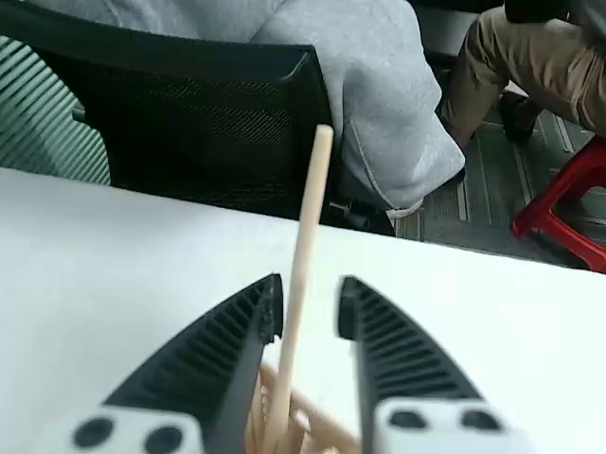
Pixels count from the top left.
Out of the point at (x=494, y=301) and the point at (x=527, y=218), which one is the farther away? point at (x=527, y=218)
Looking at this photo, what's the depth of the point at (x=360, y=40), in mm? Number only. 388
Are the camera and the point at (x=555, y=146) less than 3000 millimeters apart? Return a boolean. True
